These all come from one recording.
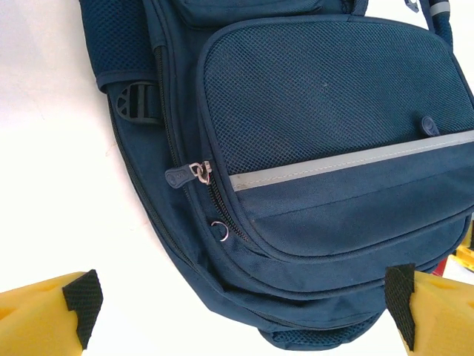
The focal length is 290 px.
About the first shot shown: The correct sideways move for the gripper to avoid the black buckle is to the right.
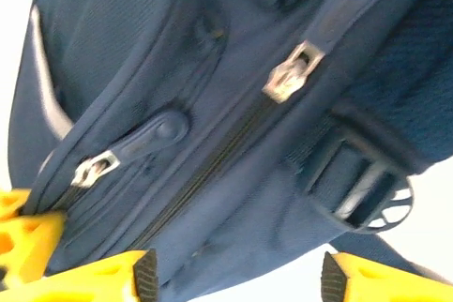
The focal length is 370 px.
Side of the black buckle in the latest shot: right.
